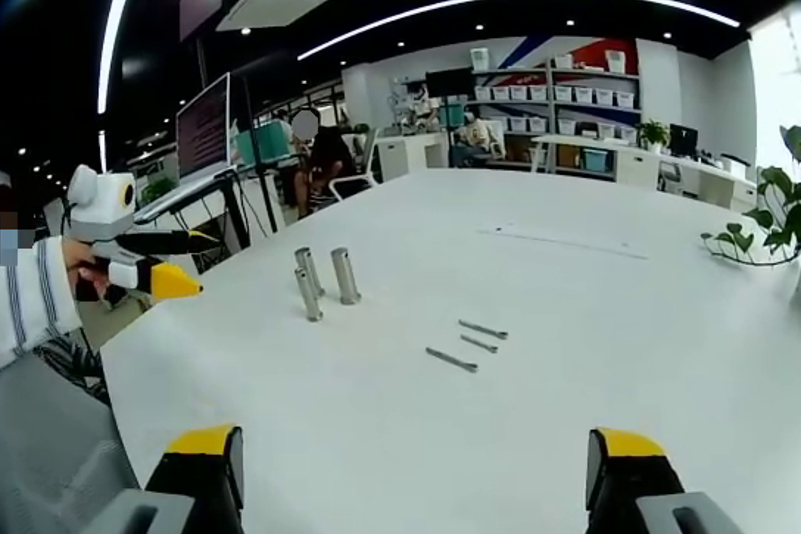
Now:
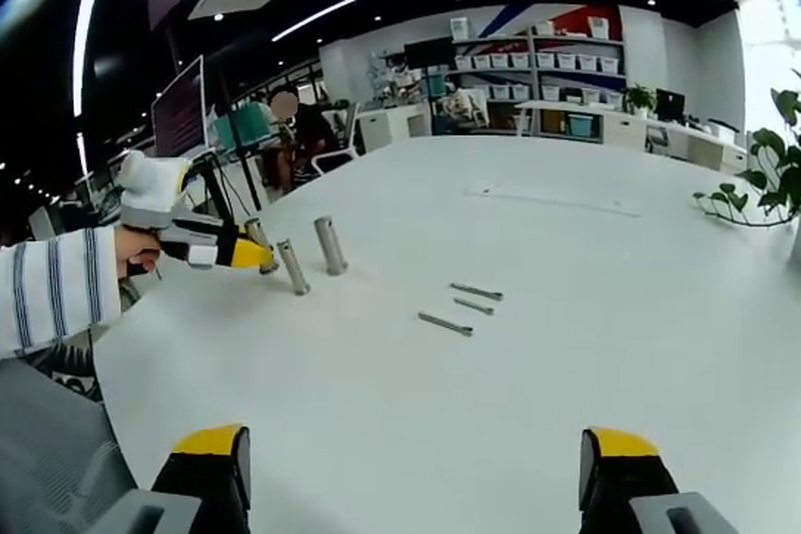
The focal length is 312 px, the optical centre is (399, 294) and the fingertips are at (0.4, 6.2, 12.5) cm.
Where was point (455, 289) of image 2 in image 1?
[462, 326]
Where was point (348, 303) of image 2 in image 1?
[359, 332]
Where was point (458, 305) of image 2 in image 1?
[464, 342]
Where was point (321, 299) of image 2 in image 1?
[333, 326]
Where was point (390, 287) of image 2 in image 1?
[400, 320]
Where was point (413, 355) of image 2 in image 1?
[418, 387]
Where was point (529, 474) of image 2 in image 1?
[525, 502]
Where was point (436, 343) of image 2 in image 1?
[441, 378]
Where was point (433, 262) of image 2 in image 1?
[444, 298]
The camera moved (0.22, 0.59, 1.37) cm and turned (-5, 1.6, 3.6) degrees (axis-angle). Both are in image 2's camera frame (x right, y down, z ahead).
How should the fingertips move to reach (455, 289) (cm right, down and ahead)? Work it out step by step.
In image 1: (462, 326)
Lens distortion: small
Without the rotation = (462, 326) rotated by (5, -1.6, -3.6) degrees = (454, 295)
Disparity in y = 295 − 289 = 6 px, too small to triangulate
Depth ≈ 28.9 cm
Right of the camera = (x − centre x) × depth / focal length = (455 − 399) × 28.9 / 312 = 5.2 cm
Down from the camera = (y − centre y) × depth / focal length = (289 − 294) × 28.9 / 312 = -0.5 cm
Offset = (right, down, depth) − fingertips = (5.2, -0.5, 28.9) − (0.4, 6.2, 12.5) = (4.8, -6.7, 16.4) cm
Is that point where the fingertips would close? no
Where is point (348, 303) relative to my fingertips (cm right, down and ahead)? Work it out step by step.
In image 1: (359, 332)
Lens distortion: small
Without the rotation = (359, 332) rotated by (5, -1.6, -3.6) degrees = (352, 307)
Disparity in x = 352 − 348 = 4 px, too small to triangulate
Depth ≈ 29.8 cm
Right of the camera = (x − centre x) × depth / focal length = (348 − 399) × 29.8 / 312 = -4.9 cm
Down from the camera = (y − centre y) × depth / focal length = (303 − 294) × 29.8 / 312 = 0.9 cm
Offset = (right, down, depth) − fingertips = (-4.9, 0.9, 29.8) − (0.4, 6.2, 12.5) = (-5.3, -5.3, 17.3) cm
Is that point where the fingertips would close? no
